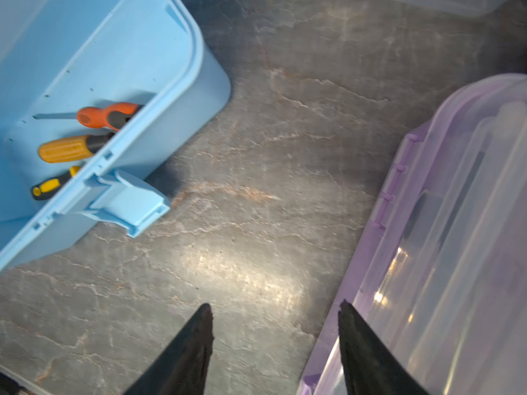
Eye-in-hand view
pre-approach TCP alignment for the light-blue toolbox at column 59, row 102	22.6cm left; 6.3cm up
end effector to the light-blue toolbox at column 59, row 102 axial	18.2cm
